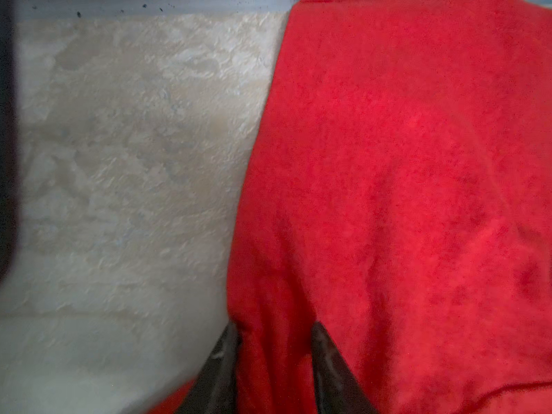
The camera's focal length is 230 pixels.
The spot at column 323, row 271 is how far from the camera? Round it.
Maybe 10 centimetres.

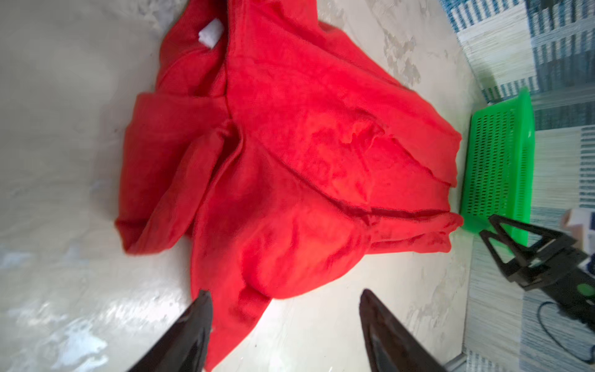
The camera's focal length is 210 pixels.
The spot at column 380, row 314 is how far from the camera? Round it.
Maybe 8 centimetres.

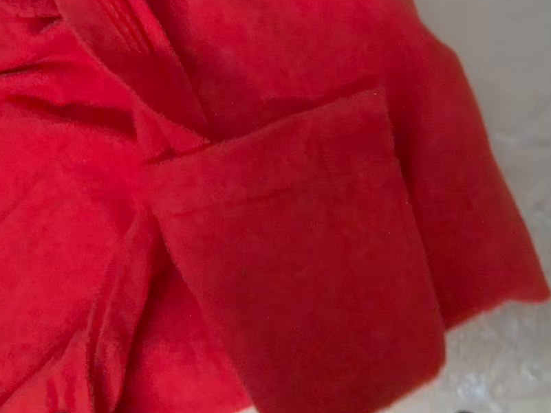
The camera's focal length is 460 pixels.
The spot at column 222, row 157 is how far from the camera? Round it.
Maybe 14 centimetres.

